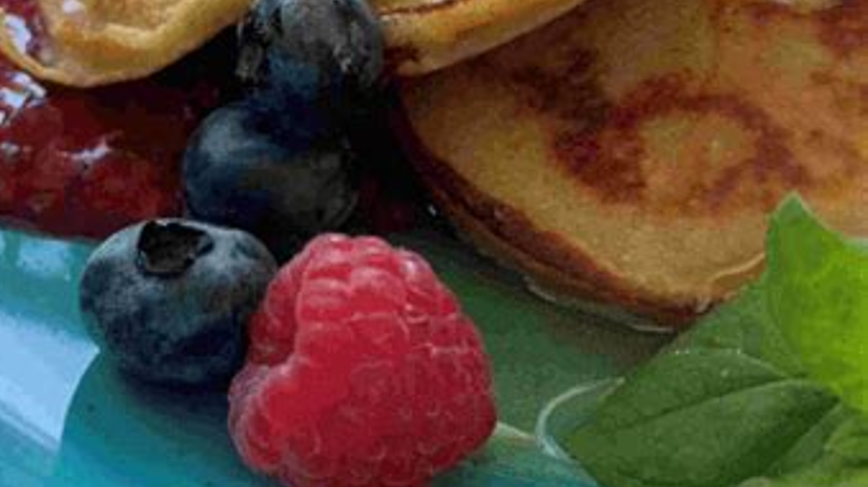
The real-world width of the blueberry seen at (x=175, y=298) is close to 16 mm.
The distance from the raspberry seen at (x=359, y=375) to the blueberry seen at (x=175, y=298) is 23 mm.
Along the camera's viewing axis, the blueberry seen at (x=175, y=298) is 269 mm out.
